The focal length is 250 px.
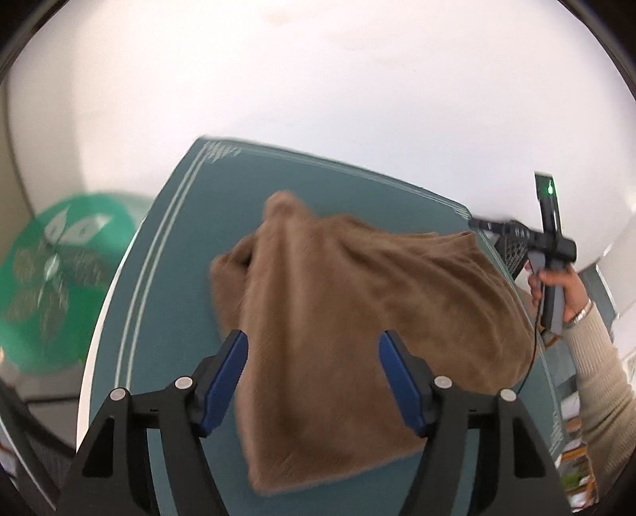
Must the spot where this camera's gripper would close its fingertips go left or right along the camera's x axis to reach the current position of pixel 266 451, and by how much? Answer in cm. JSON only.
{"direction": "left", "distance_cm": 3.8}

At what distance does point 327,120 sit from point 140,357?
51.6 cm

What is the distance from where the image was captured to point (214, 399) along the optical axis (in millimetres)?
67

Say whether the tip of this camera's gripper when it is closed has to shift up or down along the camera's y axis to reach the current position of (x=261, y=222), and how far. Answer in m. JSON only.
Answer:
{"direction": "up", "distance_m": 0.104}

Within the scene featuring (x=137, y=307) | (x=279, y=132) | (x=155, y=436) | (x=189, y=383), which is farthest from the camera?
(x=279, y=132)

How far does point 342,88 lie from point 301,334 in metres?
0.45

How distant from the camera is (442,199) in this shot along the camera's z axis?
2.046ft

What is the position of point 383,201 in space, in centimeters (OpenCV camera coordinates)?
(15.0, -14.5, 50.2)

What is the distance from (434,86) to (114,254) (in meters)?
0.80

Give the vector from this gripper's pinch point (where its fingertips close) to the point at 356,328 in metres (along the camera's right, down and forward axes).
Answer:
(0.044, 0.028, 0.115)

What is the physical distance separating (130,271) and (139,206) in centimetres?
43.8

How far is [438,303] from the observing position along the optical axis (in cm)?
31.2

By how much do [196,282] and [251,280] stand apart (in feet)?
0.24

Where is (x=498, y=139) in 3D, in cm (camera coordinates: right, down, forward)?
(48.9, -34.3, 44.2)

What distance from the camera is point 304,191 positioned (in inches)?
17.08

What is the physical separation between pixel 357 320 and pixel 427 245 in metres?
0.22

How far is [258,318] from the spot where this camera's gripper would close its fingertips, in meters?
0.10

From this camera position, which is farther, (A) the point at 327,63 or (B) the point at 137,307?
(A) the point at 327,63

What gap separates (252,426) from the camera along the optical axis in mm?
162

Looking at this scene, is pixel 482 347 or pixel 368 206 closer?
pixel 482 347

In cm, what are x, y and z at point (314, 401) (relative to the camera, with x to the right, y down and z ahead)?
(0.0, 11.7, 19.1)

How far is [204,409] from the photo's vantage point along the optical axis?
0.202ft

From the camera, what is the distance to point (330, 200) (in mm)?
438

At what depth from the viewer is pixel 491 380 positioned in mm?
263

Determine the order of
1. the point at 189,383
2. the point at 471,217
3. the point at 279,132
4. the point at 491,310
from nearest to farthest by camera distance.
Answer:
the point at 189,383 → the point at 491,310 → the point at 279,132 → the point at 471,217

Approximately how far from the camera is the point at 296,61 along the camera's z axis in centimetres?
33.2

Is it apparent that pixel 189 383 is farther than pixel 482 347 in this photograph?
No
